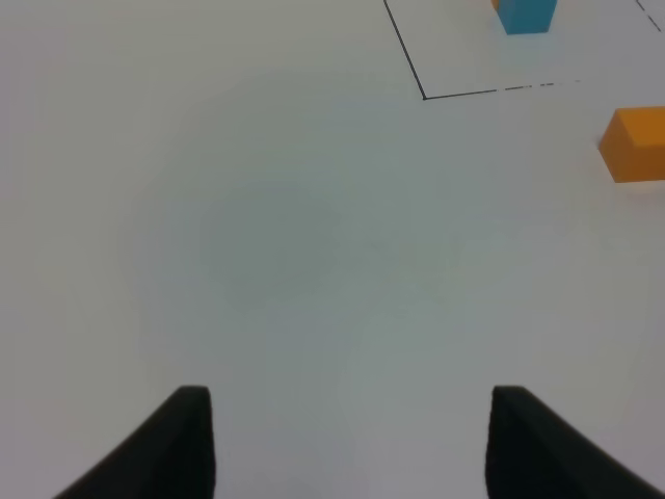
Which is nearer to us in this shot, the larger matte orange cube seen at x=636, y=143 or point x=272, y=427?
point x=272, y=427
